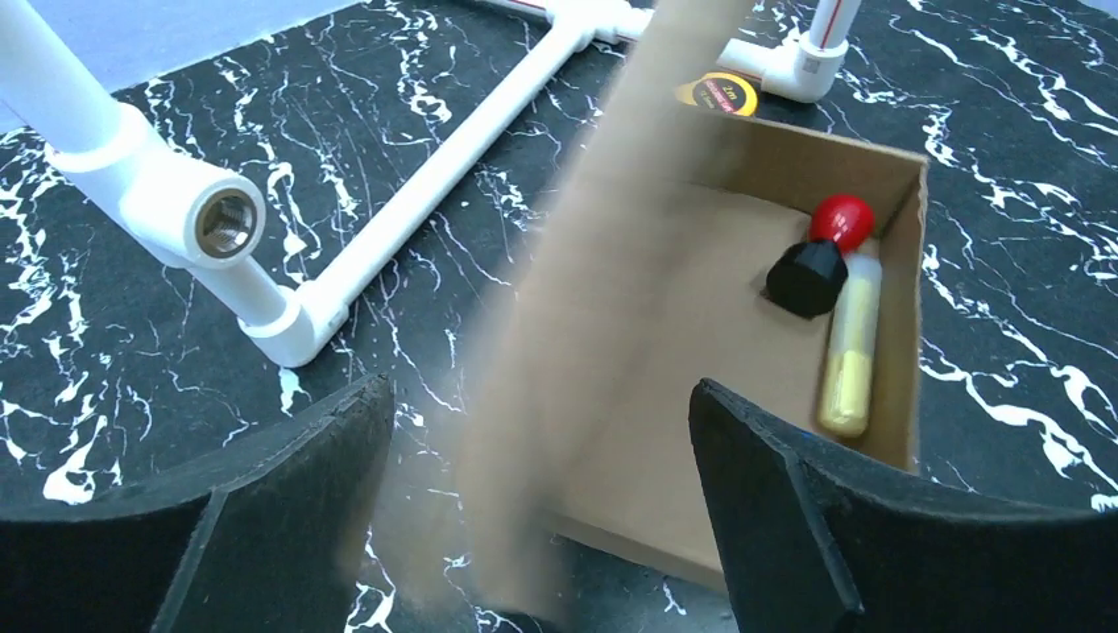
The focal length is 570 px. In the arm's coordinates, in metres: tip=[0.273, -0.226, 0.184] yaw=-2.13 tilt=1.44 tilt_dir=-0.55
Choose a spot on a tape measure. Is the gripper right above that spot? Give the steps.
Tape measure: pixel (724, 92)
Where the gripper would land: (555, 527)
Error right in the picture ≈ 0.129 m
Error up in the picture ≈ 0.306 m
Picture right, in the arm's axes = (cos(yaw), sin(yaw)) = (cos(-2.13), sin(-2.13)) = (-0.531, -0.848)
Picture up, in the arm's axes = (-sin(yaw), cos(yaw)) = (0.848, -0.531)
Move = error right · picture right + error up · picture up = 0.129 · (-0.531, -0.848) + 0.306 · (0.848, -0.531) = (0.191, -0.272) m
Target = tip + move = (0.273, -0.226) + (0.191, -0.272) = (0.464, -0.498) m
Distance to move = √(0.191² + (-0.272)²) = 0.332 m
Lined up (within 0.02 m)? 0.332 ≥ 0.02, so no
